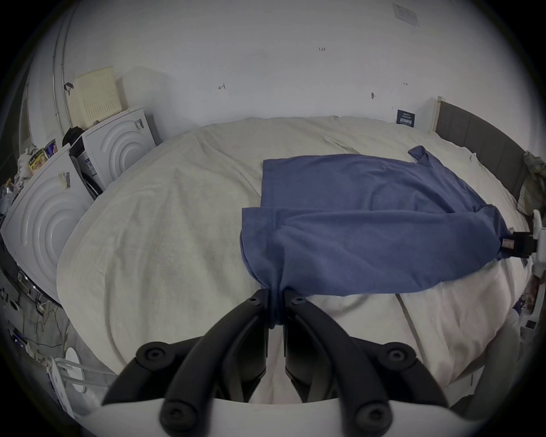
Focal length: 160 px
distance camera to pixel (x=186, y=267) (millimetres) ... 196
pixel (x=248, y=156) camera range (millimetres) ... 404
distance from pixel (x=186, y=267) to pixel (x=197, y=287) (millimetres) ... 38
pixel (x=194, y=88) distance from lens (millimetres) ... 775
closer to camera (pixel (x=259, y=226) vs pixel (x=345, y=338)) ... pixel (x=345, y=338)
